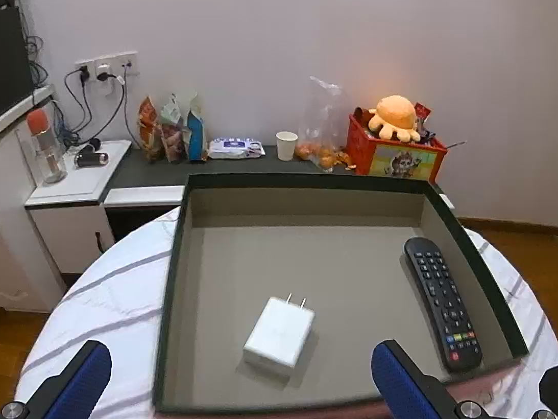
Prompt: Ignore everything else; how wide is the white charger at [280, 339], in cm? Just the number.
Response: 4.0

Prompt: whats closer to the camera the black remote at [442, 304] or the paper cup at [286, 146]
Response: black remote

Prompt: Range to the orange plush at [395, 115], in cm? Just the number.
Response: 87.2

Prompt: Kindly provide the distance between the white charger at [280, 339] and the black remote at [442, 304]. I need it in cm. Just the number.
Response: 16.3

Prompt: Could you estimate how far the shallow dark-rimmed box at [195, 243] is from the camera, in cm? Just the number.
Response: 32.0

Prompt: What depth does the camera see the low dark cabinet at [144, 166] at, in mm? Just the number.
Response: 1045

